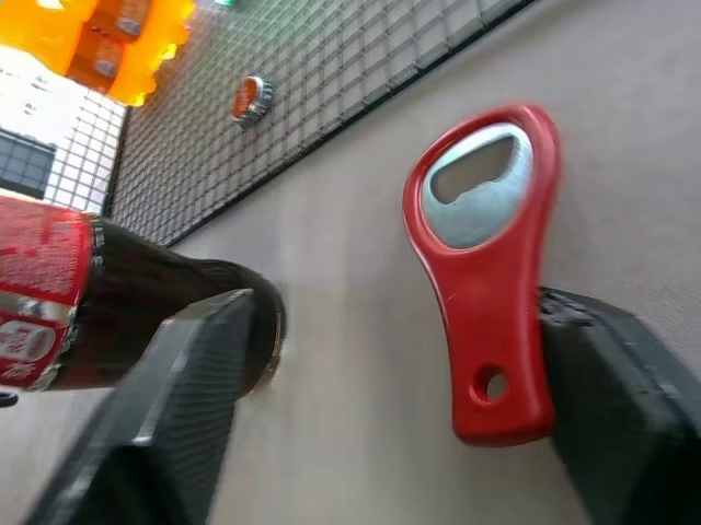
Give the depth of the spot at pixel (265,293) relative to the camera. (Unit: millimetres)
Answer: I'd say 167 mm.
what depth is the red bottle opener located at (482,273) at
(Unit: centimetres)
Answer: Around 9.5 cm.
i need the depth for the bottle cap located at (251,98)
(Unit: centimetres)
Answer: 21.8 cm, roughly.
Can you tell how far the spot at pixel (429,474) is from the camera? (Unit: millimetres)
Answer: Somewhere near 109 mm.
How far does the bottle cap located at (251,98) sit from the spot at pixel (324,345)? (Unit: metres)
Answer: I get 0.136 m.
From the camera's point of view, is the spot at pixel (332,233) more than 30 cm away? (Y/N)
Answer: N
